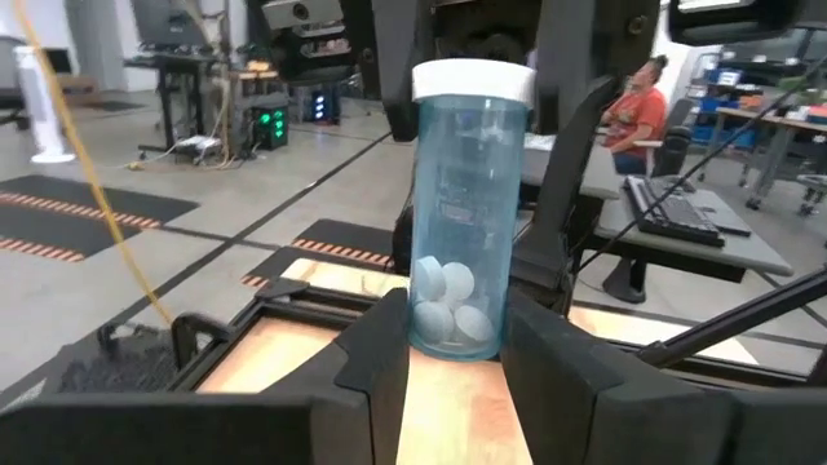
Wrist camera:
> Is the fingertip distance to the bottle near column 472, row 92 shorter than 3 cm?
no
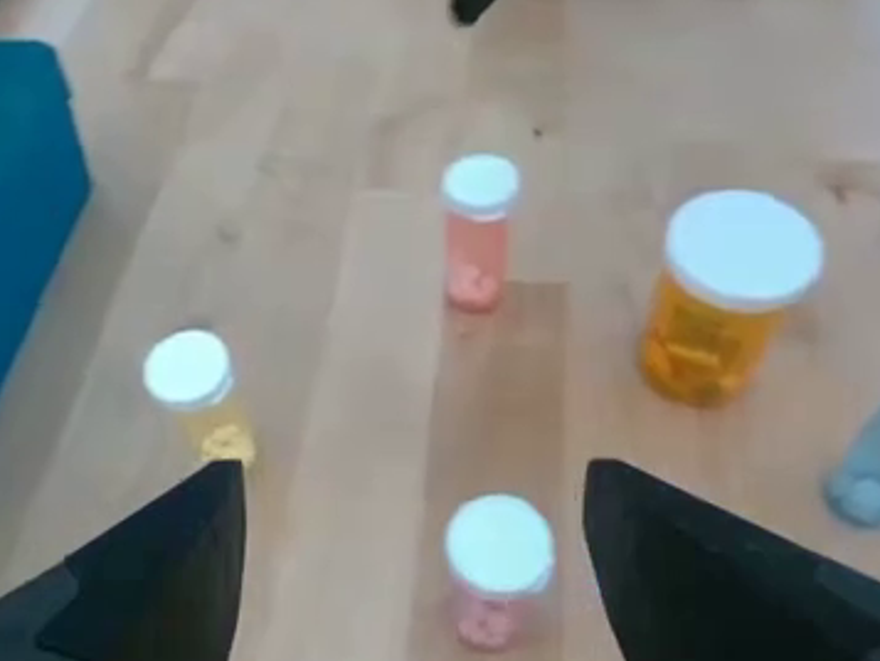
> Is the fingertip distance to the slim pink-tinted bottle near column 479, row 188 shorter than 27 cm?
yes
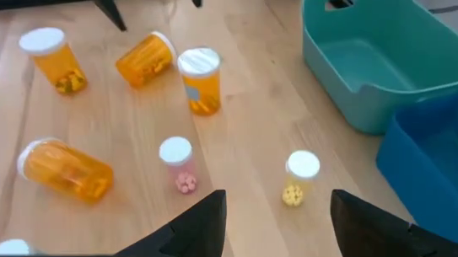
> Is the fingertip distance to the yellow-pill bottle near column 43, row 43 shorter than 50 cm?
yes
